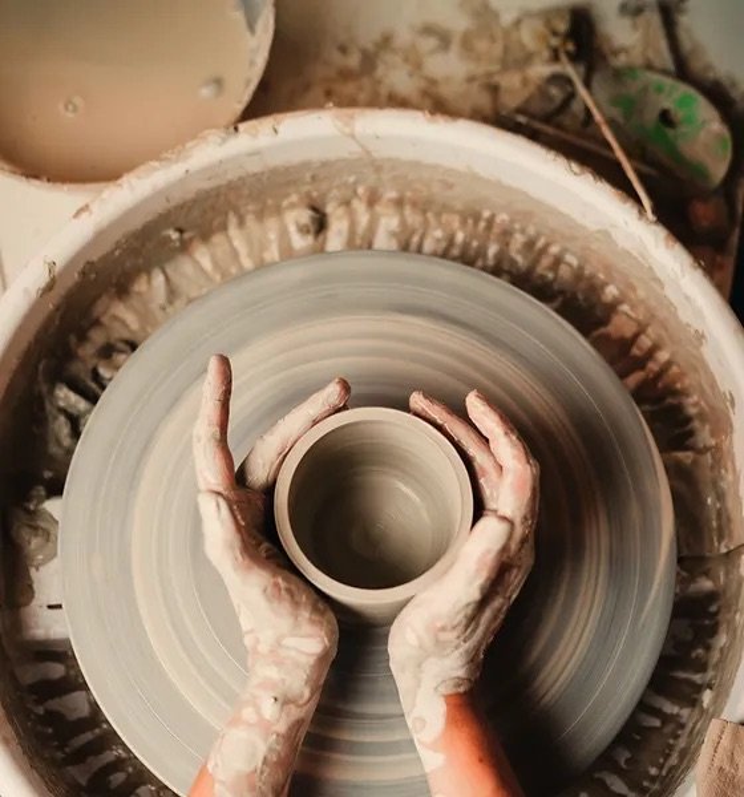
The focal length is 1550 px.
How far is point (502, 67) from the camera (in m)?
1.024
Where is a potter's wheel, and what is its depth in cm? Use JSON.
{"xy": [385, 359], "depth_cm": 82.0}
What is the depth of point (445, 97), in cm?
102.6
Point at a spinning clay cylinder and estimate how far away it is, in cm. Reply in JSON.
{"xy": [372, 509], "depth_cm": 78.7}
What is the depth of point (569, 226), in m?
0.875
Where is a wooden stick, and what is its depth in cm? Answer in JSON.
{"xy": [607, 133], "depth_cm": 94.4}
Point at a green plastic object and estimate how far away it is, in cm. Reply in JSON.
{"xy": [666, 122], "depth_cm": 100.8}
